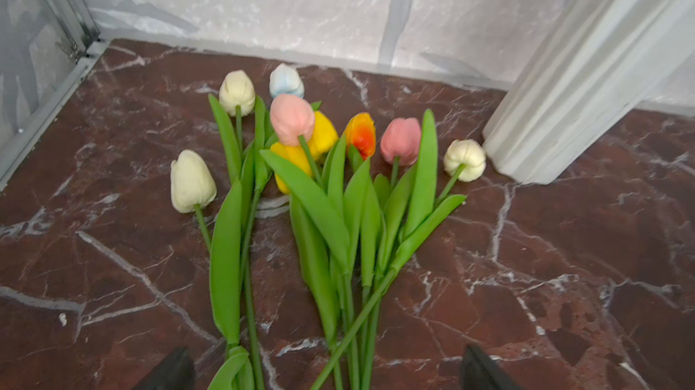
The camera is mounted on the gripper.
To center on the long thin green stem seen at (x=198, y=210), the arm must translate left.
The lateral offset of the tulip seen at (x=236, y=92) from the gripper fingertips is 82 millimetres left.
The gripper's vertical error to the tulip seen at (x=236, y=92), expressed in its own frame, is 19 millimetres up.
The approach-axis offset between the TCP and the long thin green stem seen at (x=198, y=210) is 157 millimetres.
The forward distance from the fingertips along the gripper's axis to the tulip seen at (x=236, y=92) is 254 millimetres.
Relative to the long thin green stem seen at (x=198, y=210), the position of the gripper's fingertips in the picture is lower.
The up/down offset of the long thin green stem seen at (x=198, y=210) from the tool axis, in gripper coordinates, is 46 millimetres down.
